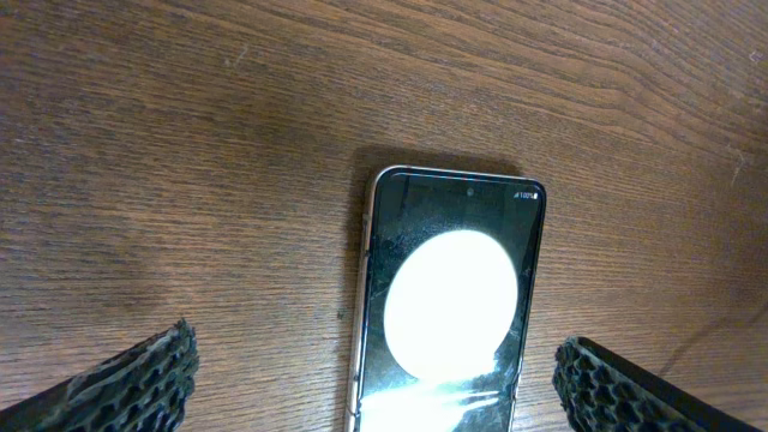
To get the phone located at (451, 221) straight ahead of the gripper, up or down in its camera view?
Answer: Up.
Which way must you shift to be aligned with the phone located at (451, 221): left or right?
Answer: Right.
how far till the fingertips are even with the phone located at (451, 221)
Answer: 46 mm.
